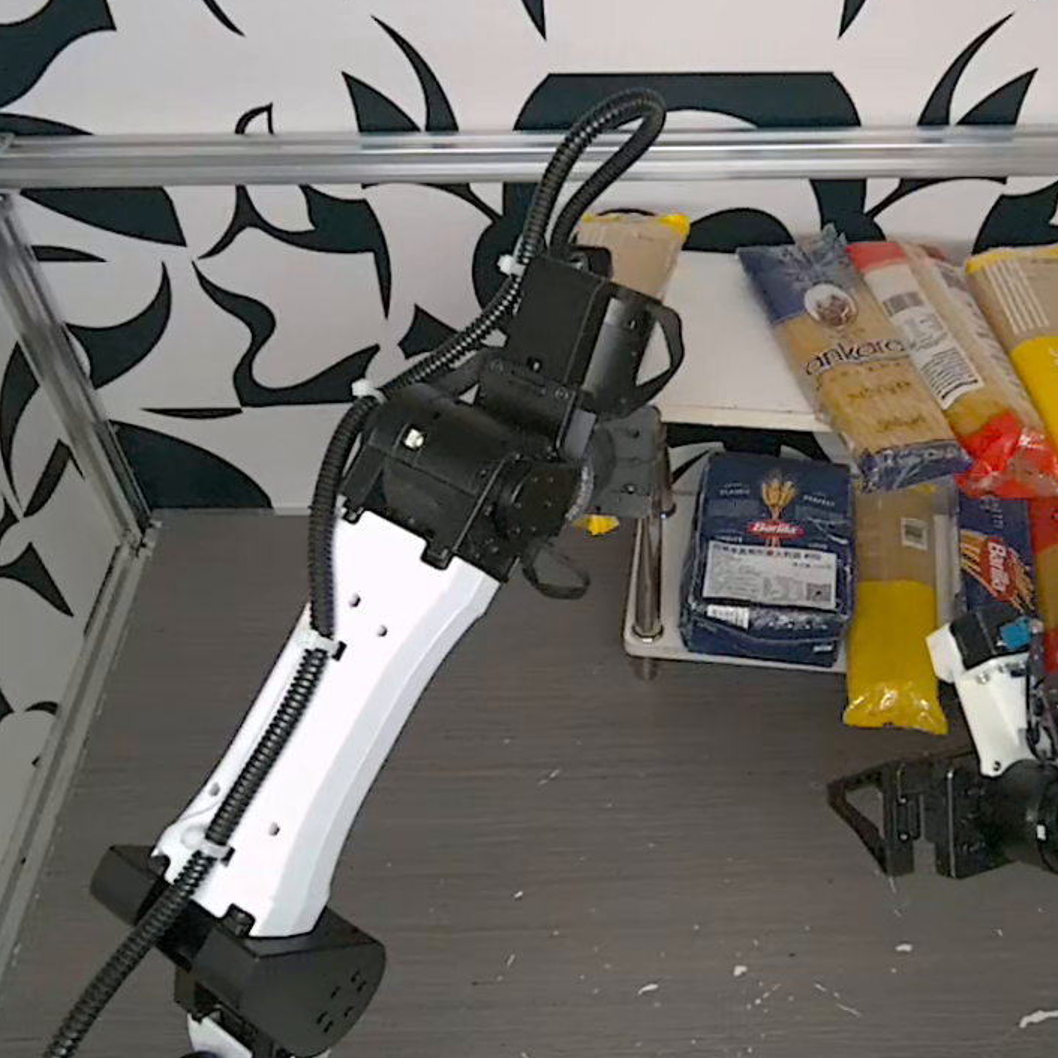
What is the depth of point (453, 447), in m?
0.476
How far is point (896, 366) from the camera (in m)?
0.806
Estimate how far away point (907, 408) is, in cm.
77.6
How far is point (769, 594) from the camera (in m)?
0.993
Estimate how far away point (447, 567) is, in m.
0.472
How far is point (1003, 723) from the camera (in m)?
0.644
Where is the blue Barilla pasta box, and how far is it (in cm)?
(769, 571), 101.7 cm
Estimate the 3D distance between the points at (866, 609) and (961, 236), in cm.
34.9
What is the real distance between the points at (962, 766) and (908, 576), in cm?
47.6
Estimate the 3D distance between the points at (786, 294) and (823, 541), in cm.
24.8
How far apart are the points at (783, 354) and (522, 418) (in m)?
0.402
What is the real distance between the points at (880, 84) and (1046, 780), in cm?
61.6
